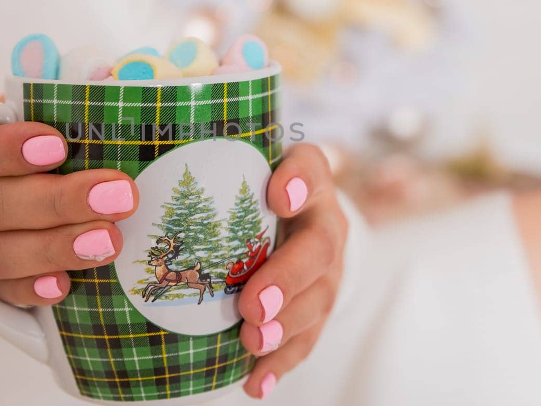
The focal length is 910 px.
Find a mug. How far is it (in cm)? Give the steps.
Position in the image: (162, 241)
Endpoints: (63, 81), (212, 397)
Apparent size = √((212 − 63)² + (397 − 81)²) = 349 px
Real size ≈ 11.5 cm
Distance = focal length × real size / apparent size = 910 × 11.5 / 349 = 30.0 cm
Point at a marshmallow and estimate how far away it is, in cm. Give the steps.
Position in the image: (145, 68)
Endpoints: (112, 68), (179, 68)
Apparent size = 179 − 112 = 67 px
Real size ≈ 2.2 cm
Distance = focal length × real size / apparent size = 910 × 2.2 / 67 = 29.9 cm
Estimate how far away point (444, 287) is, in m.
0.433
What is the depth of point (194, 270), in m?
0.300
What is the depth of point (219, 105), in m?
0.294
